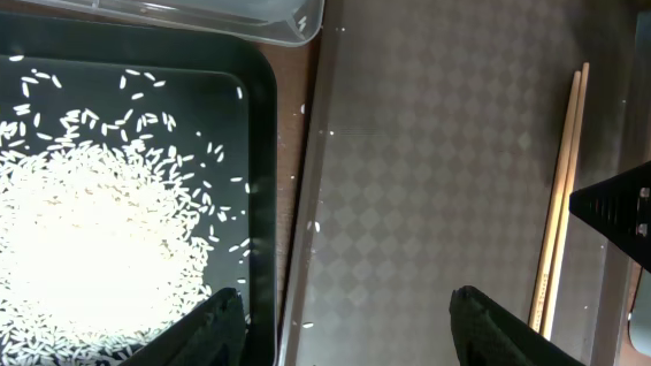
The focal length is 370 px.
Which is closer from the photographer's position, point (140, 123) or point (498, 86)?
point (140, 123)

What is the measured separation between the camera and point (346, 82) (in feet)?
0.790

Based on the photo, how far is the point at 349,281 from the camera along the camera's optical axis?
0.251 metres

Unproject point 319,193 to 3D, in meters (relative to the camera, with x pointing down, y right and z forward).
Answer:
(0.007, -0.004, 0.240)

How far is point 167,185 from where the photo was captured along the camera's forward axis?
8.42 inches

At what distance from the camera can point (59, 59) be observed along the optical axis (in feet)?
0.639

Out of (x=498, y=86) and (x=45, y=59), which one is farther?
(x=498, y=86)

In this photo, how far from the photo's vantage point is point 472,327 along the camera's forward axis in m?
0.079

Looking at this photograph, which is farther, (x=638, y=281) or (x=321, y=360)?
(x=638, y=281)

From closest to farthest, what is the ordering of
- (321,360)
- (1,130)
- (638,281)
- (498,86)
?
(1,130)
(321,360)
(498,86)
(638,281)

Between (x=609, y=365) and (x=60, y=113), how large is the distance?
1.460 feet

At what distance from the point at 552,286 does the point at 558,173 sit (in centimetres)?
9.5

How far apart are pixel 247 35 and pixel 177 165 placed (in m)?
0.087

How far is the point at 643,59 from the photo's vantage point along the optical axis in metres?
0.314

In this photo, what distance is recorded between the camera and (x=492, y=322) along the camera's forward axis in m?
0.069

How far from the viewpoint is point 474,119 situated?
271 millimetres

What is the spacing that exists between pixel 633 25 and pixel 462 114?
7.93 inches

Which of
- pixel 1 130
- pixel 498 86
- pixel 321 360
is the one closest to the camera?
pixel 1 130

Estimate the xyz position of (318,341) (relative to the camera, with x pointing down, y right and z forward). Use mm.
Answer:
(103, -5, 247)

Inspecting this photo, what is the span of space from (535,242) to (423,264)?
0.105 meters

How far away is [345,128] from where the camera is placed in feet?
0.796

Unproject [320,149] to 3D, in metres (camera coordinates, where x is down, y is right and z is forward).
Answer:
(-0.022, -0.003, 0.239)

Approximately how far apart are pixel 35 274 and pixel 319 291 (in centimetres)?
15.4
